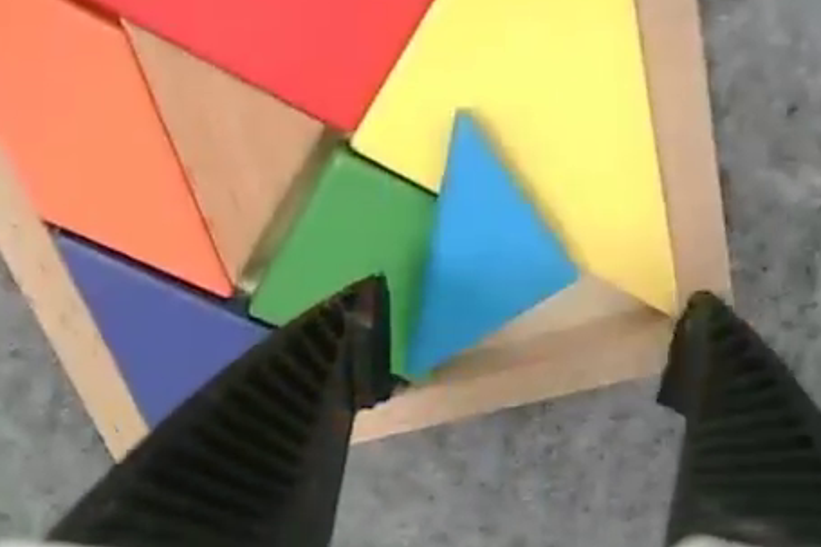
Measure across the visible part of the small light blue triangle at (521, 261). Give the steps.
True size ≈ 2.8 cm
Edges: (430, 243), (577, 273)
Size in pixels = √((577 - 430)² + (273 - 243)²) = 150 px
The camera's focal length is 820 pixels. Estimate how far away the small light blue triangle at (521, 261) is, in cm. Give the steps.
Depth = focal length · true size / size in pixels = 820 · 2.8 / 150 = 15.3 cm
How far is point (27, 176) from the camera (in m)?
0.137
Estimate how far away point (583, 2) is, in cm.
13.2
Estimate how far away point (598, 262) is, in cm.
15.3
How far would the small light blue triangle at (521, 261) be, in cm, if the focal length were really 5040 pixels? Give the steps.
Depth = focal length · true size / size in pixels = 5040 · 2.8 / 150 = 94.1 cm
